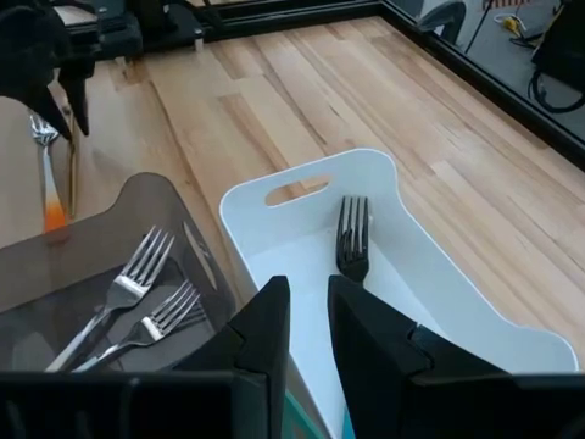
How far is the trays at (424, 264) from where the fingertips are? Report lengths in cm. approximately 21.1 centimeters
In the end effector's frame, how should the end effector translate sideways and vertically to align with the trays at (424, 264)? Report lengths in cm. right by 9.9 centimeters, down by 7.7 centimeters
